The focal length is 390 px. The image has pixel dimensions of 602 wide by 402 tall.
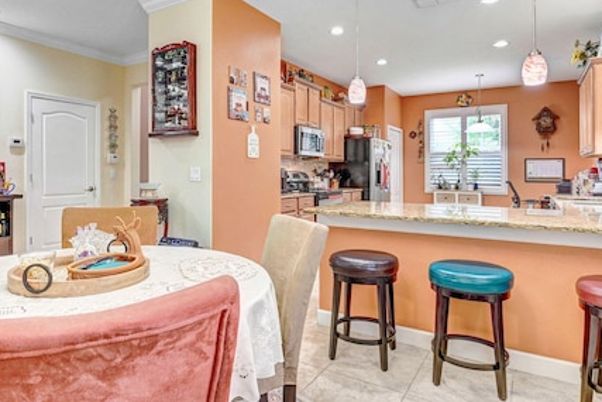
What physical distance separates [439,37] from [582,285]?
11.3 feet

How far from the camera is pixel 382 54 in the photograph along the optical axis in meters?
5.08

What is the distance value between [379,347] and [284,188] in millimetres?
2942

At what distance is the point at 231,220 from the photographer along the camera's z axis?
11.1 ft

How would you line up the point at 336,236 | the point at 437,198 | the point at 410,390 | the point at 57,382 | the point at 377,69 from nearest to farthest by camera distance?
the point at 57,382 → the point at 410,390 → the point at 336,236 → the point at 377,69 → the point at 437,198

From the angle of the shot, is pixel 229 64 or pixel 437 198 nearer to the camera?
pixel 229 64

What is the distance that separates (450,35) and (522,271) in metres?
3.12

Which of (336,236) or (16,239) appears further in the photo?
(16,239)

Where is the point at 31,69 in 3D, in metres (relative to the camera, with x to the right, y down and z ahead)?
(-2.95, -1.44, 4.05)

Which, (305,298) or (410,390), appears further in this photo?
(410,390)

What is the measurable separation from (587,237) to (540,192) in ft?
17.7

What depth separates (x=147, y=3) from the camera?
3.31 meters

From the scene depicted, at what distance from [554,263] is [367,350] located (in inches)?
47.3

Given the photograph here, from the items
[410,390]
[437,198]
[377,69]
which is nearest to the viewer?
[410,390]

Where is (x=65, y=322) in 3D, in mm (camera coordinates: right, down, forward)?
(-324, 166, 524)

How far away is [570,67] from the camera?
19.2 feet

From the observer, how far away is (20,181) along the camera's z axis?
13.1 feet

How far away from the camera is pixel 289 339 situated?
150 centimetres

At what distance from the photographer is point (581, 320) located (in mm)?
2285

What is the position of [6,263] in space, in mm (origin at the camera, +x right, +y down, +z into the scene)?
(-1224, 256, 1556)

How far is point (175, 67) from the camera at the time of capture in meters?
3.14

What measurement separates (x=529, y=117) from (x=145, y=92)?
6.22 meters

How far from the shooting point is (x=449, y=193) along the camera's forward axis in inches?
290
